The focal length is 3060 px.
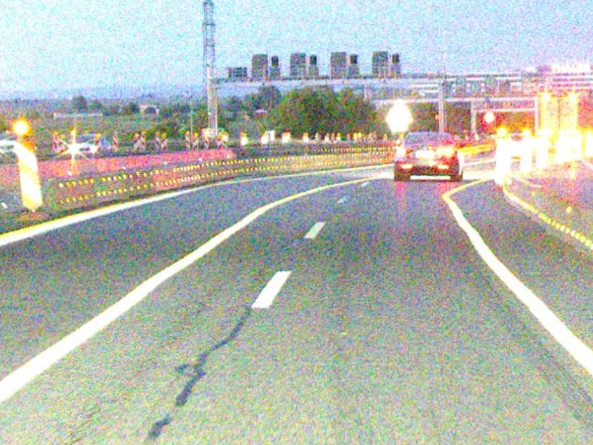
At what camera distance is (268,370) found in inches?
732

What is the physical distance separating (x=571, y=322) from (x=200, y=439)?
9.01m

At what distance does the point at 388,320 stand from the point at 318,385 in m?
5.92

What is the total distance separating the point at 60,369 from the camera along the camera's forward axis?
18554 mm

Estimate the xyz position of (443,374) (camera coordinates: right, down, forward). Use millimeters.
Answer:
(876, 898, 18224)

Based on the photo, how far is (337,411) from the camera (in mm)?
15881

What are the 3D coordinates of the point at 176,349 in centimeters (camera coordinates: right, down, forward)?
(-79, 83, 2025)

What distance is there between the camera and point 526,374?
59.9 feet

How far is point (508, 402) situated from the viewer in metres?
16.5

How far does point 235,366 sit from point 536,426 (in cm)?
400

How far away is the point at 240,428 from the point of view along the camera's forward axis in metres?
15.0

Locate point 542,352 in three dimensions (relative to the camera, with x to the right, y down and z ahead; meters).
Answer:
(1.60, 0.84, 19.82)

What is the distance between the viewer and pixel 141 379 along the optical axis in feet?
58.8

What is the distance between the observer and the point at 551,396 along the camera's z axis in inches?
665

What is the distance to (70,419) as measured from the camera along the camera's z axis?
1544 cm
